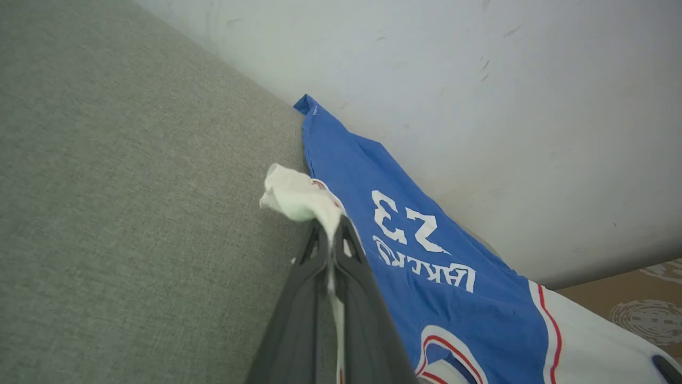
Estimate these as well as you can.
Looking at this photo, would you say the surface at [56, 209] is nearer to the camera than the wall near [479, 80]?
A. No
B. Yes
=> B. Yes
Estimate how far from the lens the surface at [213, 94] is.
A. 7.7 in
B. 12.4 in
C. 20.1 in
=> B. 12.4 in
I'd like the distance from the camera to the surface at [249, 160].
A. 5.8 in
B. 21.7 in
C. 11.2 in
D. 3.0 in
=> C. 11.2 in
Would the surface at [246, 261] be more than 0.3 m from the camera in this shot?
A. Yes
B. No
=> B. No
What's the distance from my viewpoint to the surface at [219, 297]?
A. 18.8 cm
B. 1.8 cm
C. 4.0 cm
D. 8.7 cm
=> A. 18.8 cm
